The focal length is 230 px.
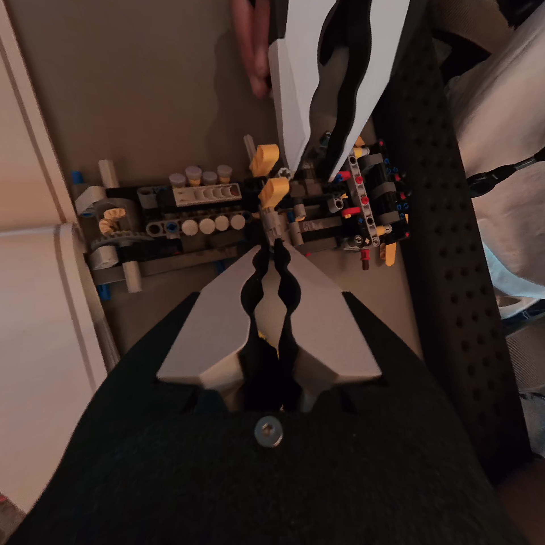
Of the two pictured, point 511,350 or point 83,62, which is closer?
point 83,62

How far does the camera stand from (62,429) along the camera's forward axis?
108 mm

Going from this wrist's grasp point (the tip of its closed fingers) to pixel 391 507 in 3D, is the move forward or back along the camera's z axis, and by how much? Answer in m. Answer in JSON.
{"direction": "back", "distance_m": 0.113}

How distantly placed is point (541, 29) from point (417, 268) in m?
0.277

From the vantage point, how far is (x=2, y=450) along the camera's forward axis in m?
0.100

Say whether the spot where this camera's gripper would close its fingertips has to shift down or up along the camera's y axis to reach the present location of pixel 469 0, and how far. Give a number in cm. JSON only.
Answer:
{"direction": "up", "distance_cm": 41.6}

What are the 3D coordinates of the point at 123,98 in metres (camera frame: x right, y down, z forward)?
(-0.093, -0.109, 0.143)

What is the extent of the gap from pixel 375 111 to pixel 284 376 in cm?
25.6

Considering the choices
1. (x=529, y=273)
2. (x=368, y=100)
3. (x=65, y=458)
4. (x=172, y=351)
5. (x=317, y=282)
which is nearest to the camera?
(x=65, y=458)

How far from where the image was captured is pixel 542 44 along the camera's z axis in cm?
23.2

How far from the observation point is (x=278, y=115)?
0.428ft

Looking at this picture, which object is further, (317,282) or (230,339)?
(317,282)

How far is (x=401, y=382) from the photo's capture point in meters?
0.064

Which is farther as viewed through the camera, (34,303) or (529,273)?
(529,273)

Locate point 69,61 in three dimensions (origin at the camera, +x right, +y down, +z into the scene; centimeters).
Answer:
(-11.9, -12.4, 13.4)

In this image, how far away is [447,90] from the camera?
0.363 m

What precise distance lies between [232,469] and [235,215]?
0.340ft

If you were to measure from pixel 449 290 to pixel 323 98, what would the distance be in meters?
0.206

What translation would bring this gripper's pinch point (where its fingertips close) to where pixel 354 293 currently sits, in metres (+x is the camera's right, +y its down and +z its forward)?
(0.069, 0.032, 0.040)

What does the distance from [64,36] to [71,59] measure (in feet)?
0.046

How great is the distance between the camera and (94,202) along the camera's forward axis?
0.114m

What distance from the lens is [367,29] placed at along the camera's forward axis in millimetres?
117

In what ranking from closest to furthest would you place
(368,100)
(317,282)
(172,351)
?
1. (172,351)
2. (317,282)
3. (368,100)

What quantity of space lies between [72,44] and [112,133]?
0.183 ft

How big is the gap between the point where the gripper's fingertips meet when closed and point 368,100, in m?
0.104

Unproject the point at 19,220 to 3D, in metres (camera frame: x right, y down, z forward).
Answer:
(-0.127, -0.026, 0.114)

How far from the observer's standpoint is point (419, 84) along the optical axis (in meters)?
0.226
